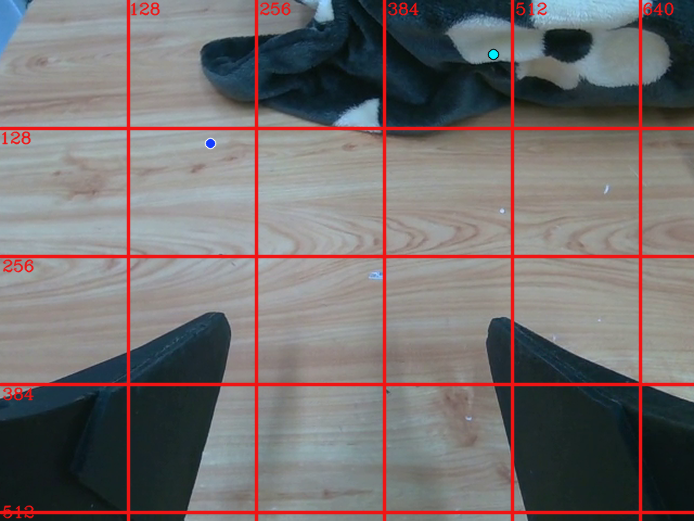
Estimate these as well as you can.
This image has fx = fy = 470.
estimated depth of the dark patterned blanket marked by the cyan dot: 9.1 inches
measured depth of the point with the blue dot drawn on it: 12.0 inches
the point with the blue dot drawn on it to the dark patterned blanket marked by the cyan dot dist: 7.0 inches
